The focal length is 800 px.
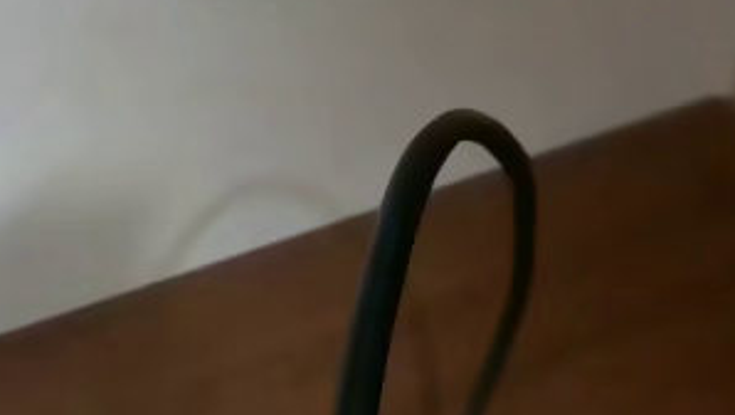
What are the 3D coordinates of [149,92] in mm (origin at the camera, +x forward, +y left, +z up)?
(277, 76, 40)

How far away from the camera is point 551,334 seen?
305 millimetres

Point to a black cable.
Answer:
(393, 260)

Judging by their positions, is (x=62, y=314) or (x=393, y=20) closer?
(x=393, y=20)

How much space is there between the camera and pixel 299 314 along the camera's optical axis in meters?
0.321

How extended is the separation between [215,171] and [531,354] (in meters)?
0.139

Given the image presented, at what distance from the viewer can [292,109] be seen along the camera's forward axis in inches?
11.94

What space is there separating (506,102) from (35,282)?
20.7 centimetres

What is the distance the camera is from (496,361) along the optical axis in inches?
11.68

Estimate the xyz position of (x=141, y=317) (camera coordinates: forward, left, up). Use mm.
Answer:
(326, 93, -45)

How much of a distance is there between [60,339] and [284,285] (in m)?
0.094

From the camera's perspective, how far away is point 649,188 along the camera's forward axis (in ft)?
1.162

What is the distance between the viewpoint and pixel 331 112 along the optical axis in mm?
311

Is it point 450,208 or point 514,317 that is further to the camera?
point 450,208

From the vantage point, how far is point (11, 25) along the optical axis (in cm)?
24.5

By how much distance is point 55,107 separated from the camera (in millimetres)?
268

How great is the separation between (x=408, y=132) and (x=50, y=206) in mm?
143

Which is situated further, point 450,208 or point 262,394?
point 450,208
